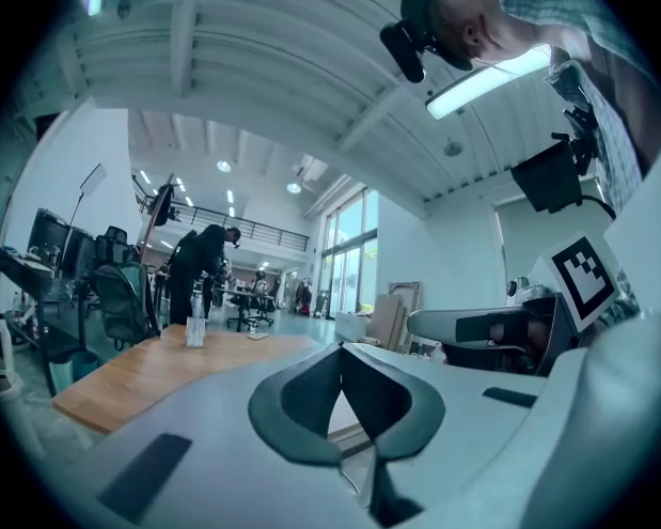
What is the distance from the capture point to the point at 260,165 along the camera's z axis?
16.313ft

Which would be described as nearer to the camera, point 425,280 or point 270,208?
point 425,280

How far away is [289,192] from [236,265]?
3706 mm

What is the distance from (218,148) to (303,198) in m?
3.86

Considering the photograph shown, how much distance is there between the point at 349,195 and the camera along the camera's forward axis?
17.435ft

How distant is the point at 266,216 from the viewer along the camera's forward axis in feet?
20.06

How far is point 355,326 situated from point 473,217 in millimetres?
2836

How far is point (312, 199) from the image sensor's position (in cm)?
693.7

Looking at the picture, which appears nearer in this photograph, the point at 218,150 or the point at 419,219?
the point at 419,219

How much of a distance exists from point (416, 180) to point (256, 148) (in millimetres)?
4809

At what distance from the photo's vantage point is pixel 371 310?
12.524ft

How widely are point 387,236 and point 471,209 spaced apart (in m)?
1.79

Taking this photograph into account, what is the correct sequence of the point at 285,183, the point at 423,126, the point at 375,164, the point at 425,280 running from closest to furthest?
the point at 423,126 < the point at 375,164 < the point at 425,280 < the point at 285,183

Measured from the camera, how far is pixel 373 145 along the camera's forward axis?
1.72 meters

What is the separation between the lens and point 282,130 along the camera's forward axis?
4.595 feet

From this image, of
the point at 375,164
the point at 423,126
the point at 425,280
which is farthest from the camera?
the point at 425,280

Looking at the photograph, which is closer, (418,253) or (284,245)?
(418,253)

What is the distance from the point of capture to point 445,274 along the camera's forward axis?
2.21 m

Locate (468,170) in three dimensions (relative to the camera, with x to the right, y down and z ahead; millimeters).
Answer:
(1986, -1368, 1689)

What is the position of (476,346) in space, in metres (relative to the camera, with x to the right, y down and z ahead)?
(0.108, 0.062, 0.087)

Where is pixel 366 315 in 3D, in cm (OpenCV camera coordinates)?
(79.8, 113.9, 343.6)

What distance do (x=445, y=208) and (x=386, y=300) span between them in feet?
6.65

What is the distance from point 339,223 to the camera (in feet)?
19.18
